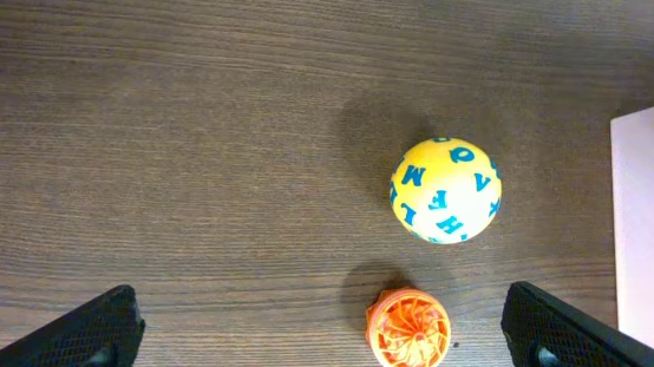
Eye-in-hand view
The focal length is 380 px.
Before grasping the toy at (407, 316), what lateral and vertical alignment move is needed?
Move the gripper 51mm right and 115mm down.
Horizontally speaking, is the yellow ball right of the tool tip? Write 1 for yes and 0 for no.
1
